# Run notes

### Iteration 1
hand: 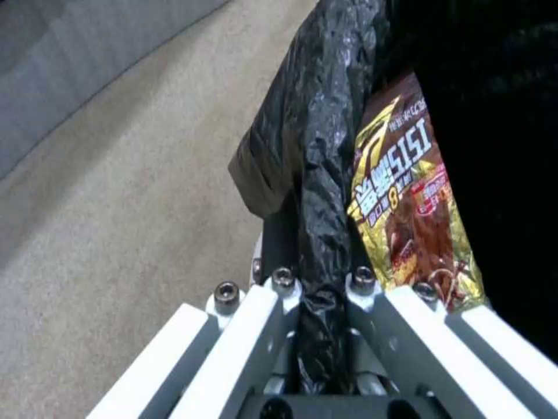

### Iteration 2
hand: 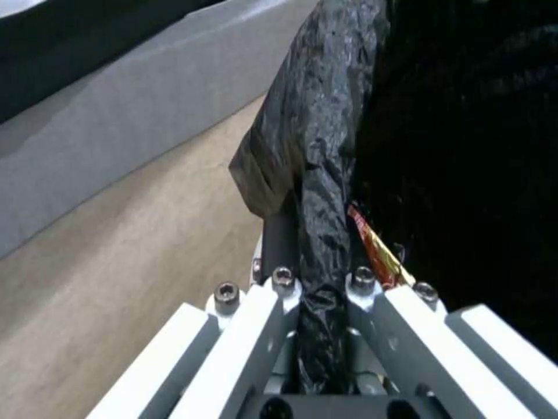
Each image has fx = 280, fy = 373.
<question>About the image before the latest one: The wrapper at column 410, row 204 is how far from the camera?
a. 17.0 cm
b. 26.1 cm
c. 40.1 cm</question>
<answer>a. 17.0 cm</answer>
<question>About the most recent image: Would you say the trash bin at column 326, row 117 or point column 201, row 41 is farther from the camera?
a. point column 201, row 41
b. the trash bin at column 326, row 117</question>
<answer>a. point column 201, row 41</answer>
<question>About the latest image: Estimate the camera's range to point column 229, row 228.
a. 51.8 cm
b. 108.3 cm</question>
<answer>a. 51.8 cm</answer>
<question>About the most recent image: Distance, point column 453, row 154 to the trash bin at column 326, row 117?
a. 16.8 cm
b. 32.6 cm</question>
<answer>a. 16.8 cm</answer>
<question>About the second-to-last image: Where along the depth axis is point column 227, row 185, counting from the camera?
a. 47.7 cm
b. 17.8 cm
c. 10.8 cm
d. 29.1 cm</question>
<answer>a. 47.7 cm</answer>
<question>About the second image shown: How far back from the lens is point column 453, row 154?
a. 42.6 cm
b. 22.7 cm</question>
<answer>b. 22.7 cm</answer>
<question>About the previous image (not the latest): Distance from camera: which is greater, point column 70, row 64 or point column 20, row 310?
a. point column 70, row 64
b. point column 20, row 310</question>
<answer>a. point column 70, row 64</answer>
